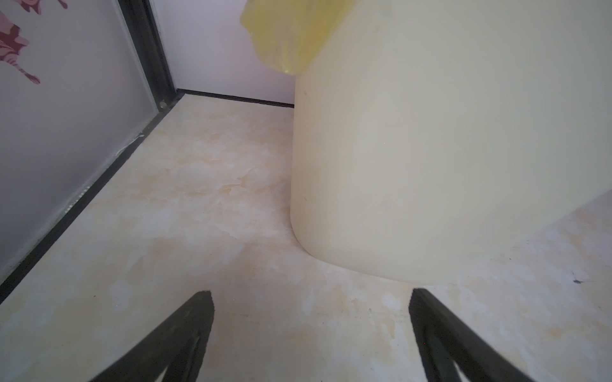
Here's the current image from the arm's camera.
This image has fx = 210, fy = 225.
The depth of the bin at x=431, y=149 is 10.4 cm.
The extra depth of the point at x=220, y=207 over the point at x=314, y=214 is 7.3 cm.
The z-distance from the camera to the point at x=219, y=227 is 22.6 cm.
